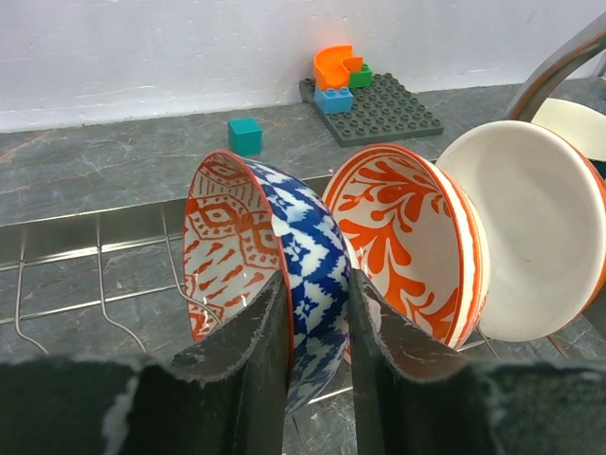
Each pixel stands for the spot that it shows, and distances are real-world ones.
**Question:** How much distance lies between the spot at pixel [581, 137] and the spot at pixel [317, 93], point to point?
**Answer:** 276 mm

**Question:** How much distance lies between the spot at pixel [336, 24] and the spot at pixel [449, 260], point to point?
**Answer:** 351 mm

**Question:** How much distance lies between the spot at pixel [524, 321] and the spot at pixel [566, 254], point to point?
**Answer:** 41 mm

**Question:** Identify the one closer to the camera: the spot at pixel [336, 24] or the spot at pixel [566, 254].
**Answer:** the spot at pixel [566, 254]

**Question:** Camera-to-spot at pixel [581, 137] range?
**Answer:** 395 mm

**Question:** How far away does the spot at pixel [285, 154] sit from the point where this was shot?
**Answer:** 402 mm

